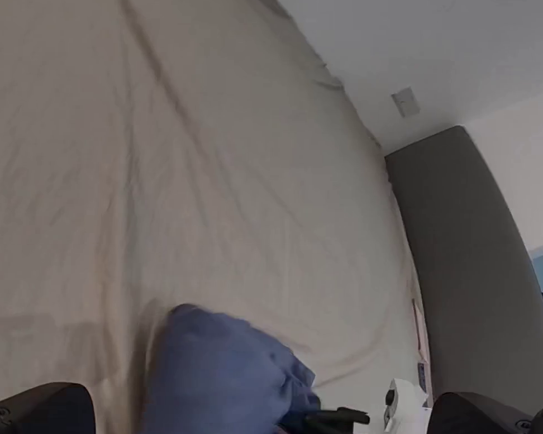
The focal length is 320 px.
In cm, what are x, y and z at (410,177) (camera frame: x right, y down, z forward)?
(71.2, -21.2, 152.8)

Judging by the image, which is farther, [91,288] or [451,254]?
[451,254]

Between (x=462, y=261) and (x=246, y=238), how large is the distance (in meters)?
1.148

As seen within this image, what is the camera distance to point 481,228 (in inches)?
46.05

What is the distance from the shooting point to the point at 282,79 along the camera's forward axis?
27.39 inches

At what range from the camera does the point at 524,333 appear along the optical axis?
856mm

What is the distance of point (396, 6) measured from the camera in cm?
109.5

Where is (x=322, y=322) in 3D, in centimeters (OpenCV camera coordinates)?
(7.5, 15.3, 44.5)

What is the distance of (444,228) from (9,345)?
146.9 centimetres

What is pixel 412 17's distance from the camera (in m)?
1.123

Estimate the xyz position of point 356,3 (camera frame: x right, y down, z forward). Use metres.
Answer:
(0.351, -0.888, 1.104)

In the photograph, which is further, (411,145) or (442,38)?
(411,145)

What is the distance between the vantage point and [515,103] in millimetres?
1373

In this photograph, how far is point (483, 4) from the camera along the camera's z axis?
1001mm

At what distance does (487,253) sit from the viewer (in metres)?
1.102

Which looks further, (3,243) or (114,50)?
(114,50)

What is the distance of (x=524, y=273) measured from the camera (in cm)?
96.3

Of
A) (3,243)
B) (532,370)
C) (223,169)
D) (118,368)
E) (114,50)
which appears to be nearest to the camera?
(3,243)

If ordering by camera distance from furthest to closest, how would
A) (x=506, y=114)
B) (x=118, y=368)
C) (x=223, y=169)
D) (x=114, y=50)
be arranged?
(x=506, y=114) → (x=223, y=169) → (x=114, y=50) → (x=118, y=368)

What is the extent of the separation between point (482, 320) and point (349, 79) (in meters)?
1.188

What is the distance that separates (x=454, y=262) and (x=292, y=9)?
123.7 cm

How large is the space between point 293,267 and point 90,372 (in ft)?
0.984

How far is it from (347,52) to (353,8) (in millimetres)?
213
